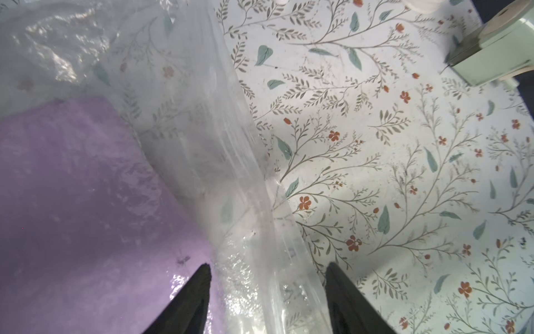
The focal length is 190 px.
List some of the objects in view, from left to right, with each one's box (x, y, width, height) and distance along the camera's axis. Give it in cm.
- purple folded cloth: [0, 97, 212, 237]; 13.4 cm
- clear plastic bag: [0, 0, 331, 333]; 21.8 cm

